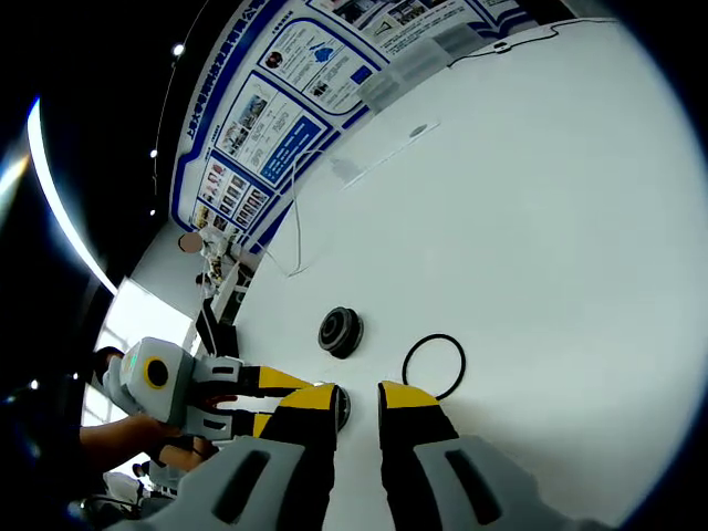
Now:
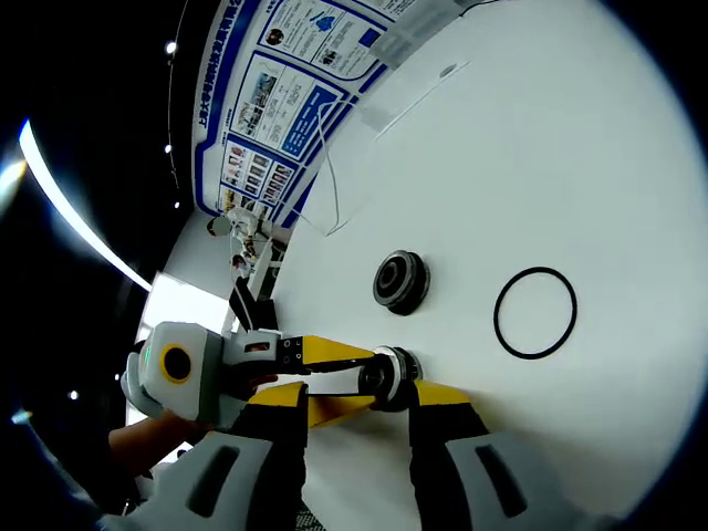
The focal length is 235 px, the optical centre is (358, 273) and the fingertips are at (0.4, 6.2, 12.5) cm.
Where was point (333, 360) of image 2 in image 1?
[283, 387]
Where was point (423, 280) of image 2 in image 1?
[356, 333]
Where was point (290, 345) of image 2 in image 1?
[250, 372]
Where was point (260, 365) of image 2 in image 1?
[223, 385]
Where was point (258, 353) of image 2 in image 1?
[223, 375]
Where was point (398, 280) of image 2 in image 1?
[337, 331]
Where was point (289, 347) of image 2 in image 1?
[248, 373]
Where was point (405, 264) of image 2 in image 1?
[343, 319]
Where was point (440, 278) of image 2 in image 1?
[370, 332]
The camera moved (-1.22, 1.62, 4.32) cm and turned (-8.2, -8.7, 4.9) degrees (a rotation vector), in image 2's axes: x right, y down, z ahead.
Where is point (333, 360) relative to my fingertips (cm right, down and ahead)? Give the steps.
In image 1: (283, 387)
Lens distortion: too large to triangulate
Depth ≈ 13.5 cm
Right of the camera ≈ -1.5 cm
Down from the camera ≈ 5.2 cm
From the fingertips = (right, down, depth) - fingertips = (-1.5, 5.2, 13.5) - (0.4, 6.2, 12.5) = (-1.9, -1.0, 1.0) cm
Between the fingers? maybe
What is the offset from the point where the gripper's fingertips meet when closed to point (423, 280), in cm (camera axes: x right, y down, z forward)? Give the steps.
In image 1: (356, 333)
Lens distortion: small
Corrected for the turn = (356, 333) rotated by (8.2, 8.7, -4.9) degrees = (395, 297)
Disparity in x = 395 - 423 = -28 px
Pixels from centre = 395 - 358 = 37 px
Depth = (focal length * move right - pixels from centre * move ahead) / disparity = (235 * (-1.22) - 37 * 4.32) / (-28) = (-286.7 - 159.84) / (-28) = -446.54 / (-28) = 15.9 cm
Right of the camera = (x - centre x) * depth / focal length = (423 - 358) * 15.9 / 235 = 4.4 cm
Down from the camera = (y - centre y) * depth / focal length = (280 - 273) * 15.9 / 235 = 0.5 cm
From the fingertips = (right, down, depth) - fingertips = (4.4, 0.5, 15.9) - (0.4, 6.2, 12.5) = (4.0, -5.7, 3.4) cm
Between the fingers? no
